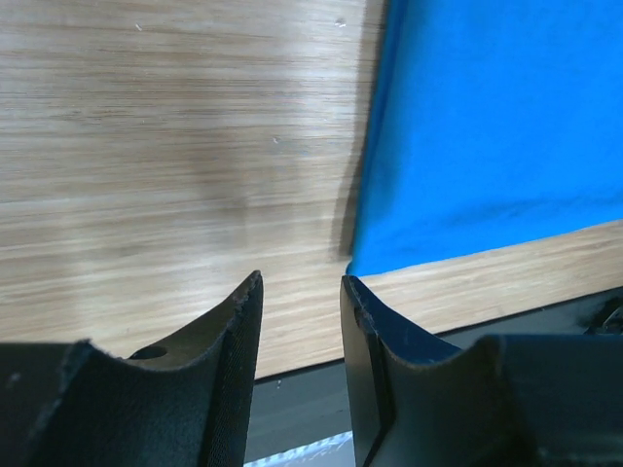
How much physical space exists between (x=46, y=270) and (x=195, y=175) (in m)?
0.07

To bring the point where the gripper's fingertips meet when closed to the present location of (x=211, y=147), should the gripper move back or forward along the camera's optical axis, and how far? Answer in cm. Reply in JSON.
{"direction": "back", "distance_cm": 1.9}

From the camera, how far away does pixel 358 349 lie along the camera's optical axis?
96mm

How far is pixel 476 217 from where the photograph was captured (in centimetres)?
19.7

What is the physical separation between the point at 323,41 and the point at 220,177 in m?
0.06

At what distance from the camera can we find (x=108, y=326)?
6.47 inches

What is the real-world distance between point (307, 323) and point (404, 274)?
0.201 ft

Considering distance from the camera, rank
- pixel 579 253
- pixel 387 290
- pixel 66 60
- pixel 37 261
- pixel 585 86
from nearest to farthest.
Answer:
pixel 66 60 → pixel 37 261 → pixel 585 86 → pixel 387 290 → pixel 579 253

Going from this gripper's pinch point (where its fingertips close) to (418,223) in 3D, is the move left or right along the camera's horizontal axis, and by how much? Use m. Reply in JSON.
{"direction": "right", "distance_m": 0.054}

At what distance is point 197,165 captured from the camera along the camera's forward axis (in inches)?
5.23

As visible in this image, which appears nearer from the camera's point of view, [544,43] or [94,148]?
[94,148]

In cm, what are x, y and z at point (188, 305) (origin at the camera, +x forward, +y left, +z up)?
(17.3, 5.6, -3.2)

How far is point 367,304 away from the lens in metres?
0.11

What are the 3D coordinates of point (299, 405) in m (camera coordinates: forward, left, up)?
(0.266, 0.009, -0.119)

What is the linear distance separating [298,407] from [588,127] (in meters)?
0.24

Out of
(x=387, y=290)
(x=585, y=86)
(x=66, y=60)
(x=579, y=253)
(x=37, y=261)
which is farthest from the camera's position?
(x=579, y=253)

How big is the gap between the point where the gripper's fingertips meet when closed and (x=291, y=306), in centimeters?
5.4

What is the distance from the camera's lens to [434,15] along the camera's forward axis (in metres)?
0.12

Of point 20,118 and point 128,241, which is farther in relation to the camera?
point 128,241

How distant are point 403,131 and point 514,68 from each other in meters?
0.05

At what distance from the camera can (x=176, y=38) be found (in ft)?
0.35

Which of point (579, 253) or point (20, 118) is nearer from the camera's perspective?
point (20, 118)

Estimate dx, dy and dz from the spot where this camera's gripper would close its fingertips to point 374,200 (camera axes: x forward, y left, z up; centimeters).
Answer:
(1.7, -3.0, 3.3)

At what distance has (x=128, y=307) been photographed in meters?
0.16

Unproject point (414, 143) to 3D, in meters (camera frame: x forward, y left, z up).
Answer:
(0.154, -0.041, 0.037)

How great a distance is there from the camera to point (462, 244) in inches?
8.13

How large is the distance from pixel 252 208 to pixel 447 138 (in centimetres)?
8.6
